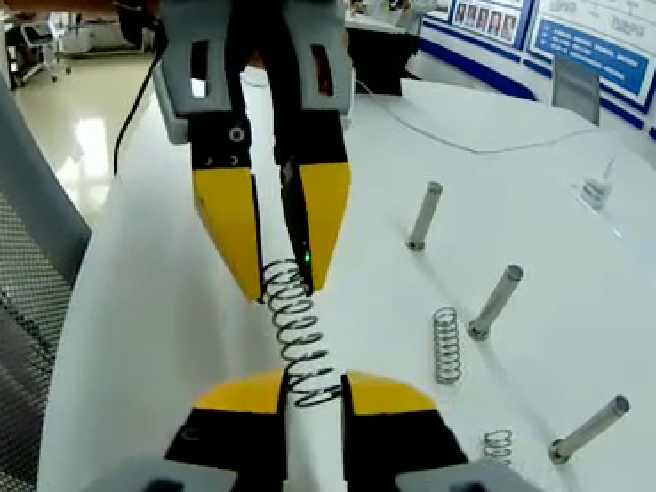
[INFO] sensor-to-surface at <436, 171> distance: 424mm.
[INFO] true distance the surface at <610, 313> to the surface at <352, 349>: 246mm.
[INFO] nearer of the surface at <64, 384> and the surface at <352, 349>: The surface at <64, 384>.
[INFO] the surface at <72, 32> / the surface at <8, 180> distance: 4572mm.
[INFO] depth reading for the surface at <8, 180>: 183mm.
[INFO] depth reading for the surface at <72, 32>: 3025mm.
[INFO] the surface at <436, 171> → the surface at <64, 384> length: 414mm.
